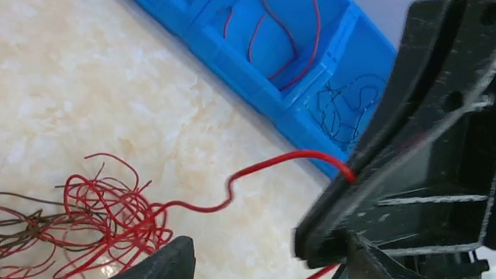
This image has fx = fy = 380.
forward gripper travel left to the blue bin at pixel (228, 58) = 343 mm.
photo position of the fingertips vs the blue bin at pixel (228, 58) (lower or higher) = Lower.
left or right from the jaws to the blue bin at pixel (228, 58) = Left.
